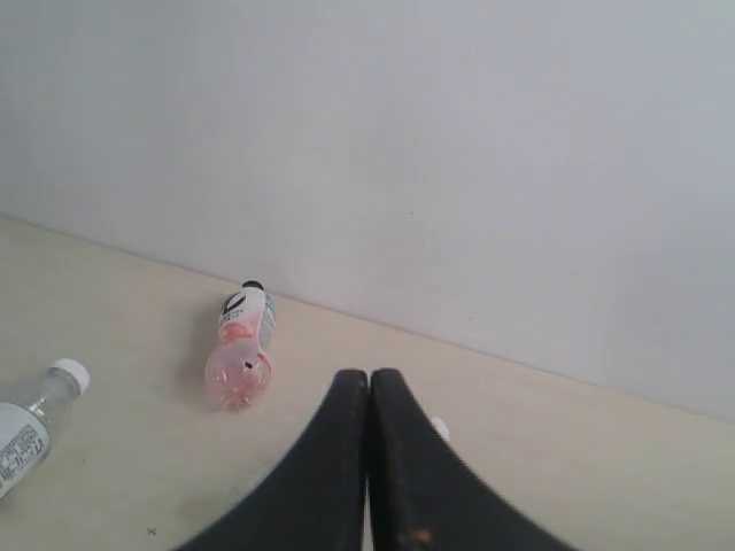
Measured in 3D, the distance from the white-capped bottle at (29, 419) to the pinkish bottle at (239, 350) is 0.186 m.
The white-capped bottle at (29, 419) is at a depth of 0.476 m.
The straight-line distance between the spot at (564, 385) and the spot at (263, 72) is 0.513 m.
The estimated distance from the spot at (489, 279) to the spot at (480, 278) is 0.011 m.
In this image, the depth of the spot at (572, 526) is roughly 0.498 m.
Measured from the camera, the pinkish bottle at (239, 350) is 0.575 m away.
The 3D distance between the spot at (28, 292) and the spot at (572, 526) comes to 0.699 m.
